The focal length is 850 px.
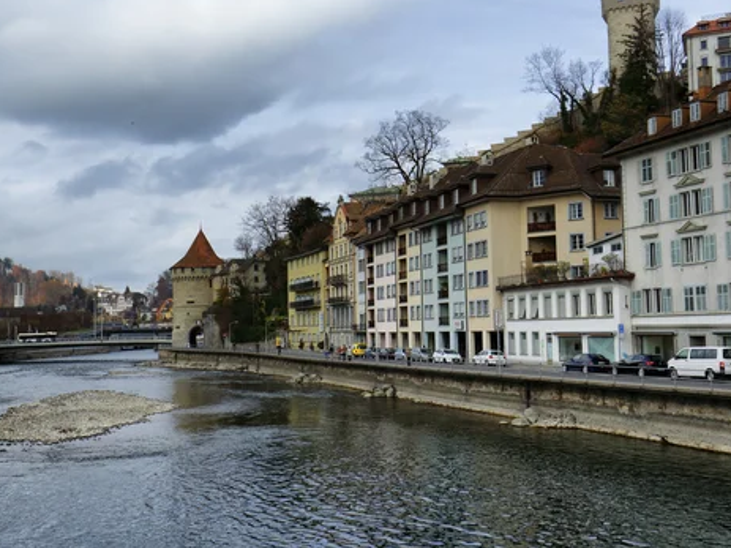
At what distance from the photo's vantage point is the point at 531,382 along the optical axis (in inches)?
1724

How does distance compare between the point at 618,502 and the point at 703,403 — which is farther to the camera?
the point at 703,403

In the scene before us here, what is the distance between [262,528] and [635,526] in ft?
33.6

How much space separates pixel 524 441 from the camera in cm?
3736

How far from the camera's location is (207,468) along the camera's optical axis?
33.7 metres

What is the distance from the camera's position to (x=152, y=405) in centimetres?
5814

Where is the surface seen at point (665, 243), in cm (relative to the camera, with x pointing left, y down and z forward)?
(-1743, -175, 4932)

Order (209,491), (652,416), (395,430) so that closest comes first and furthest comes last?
(209,491)
(652,416)
(395,430)

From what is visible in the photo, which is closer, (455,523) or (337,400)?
(455,523)

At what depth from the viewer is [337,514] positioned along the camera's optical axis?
83.7 feet

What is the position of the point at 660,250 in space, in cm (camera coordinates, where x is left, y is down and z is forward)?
(-1729, -139, 4973)

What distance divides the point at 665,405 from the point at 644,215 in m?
19.2

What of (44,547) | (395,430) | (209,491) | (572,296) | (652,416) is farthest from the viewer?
(572,296)

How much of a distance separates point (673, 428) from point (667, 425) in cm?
37

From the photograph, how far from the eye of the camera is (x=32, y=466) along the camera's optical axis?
3378cm

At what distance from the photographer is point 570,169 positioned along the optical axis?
65.9 meters

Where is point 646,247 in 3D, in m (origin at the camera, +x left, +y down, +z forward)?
(-16.87, -1.61, 50.94)

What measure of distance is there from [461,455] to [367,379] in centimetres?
3091

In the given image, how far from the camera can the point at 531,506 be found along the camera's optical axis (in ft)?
83.9

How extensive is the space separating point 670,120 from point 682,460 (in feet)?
87.4

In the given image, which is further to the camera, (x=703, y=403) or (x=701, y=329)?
(x=701, y=329)

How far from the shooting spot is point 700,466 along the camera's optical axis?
29861 mm

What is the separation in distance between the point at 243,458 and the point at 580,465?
45.0 feet
